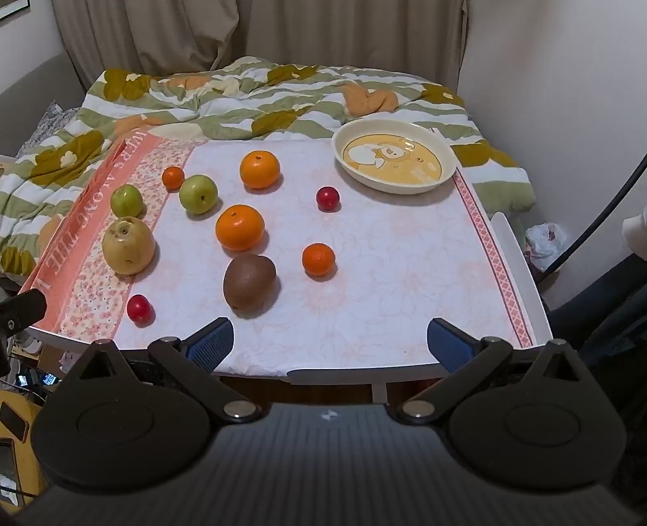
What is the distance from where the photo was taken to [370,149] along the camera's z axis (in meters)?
0.48

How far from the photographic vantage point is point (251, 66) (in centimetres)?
115.2

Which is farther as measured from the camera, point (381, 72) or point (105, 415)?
point (381, 72)

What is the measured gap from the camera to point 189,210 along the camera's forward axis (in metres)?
0.38

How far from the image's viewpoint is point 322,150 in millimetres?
486

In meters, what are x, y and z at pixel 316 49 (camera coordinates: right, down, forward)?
(-0.039, -1.082, 1.274)

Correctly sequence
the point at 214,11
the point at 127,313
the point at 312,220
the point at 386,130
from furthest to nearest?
the point at 214,11 → the point at 386,130 → the point at 312,220 → the point at 127,313

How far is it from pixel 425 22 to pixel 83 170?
5.413 ft

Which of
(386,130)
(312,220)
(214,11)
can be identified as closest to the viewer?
(312,220)

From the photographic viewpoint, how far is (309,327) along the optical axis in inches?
11.97

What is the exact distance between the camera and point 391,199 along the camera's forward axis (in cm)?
41.8

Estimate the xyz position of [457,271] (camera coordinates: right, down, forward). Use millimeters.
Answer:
(162, 12, 345)

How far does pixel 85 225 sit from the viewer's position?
1.262 ft

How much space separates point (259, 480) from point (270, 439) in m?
0.01

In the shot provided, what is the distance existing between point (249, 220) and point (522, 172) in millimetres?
663

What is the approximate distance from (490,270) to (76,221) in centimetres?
61.3

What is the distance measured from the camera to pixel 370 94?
3.239ft

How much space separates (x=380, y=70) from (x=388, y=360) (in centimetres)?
140.4

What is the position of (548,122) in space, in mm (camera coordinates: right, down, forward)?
(707, -432, 687)

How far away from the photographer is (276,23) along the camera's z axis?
1.14 m

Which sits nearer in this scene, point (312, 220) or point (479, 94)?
point (312, 220)

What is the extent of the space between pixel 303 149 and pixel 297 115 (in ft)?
1.57

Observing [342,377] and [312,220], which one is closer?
[342,377]
